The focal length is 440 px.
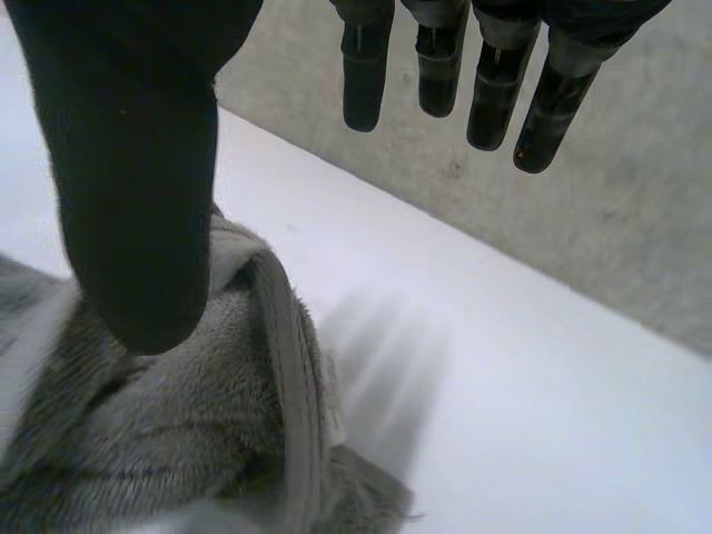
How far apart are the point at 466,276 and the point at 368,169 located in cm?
22.1

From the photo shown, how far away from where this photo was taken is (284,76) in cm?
65.5

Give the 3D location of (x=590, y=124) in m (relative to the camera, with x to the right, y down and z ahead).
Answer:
(0.290, -0.170, 0.529)

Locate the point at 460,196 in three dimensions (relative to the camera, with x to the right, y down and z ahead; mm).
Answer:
(152, -94, 617)

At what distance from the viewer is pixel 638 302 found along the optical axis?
1.892 feet

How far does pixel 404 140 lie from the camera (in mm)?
621

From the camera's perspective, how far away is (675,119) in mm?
496

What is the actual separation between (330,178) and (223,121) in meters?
0.198

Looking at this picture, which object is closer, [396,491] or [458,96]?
[396,491]

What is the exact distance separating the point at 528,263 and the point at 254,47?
0.514 metres

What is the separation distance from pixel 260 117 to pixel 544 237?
0.460 meters

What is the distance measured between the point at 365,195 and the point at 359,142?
83 millimetres

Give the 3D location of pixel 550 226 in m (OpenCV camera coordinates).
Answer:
(0.266, -0.050, 0.586)

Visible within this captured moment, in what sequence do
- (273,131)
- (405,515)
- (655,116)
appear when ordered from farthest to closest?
(273,131) > (655,116) > (405,515)

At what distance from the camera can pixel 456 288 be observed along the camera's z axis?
533 mm

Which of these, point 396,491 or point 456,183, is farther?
point 456,183

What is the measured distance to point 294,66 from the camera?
0.644 m

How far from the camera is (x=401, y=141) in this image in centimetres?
62.3

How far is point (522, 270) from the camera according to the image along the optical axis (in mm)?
596

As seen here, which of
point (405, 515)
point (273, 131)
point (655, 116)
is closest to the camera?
point (405, 515)

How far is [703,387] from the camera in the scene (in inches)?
20.19

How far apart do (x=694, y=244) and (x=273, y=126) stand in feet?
1.956
